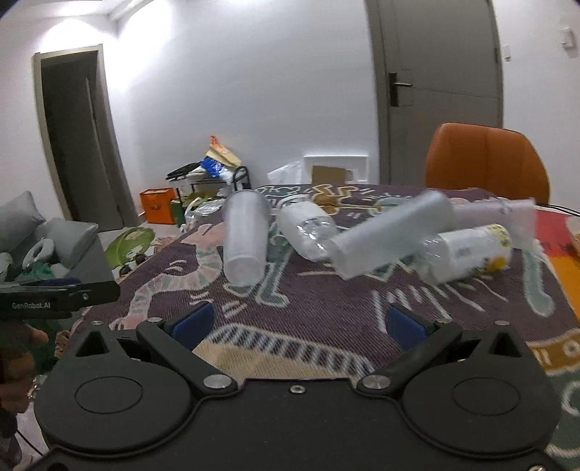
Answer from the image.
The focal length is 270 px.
[INFO] front-most of the spot at (399,382), the orange chair: spot at (399,382)
[INFO] range to the spot at (327,338) (mm): 261
[INFO] the spot at (454,87) range from camera (mm): 1278
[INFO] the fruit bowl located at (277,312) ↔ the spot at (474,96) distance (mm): not found
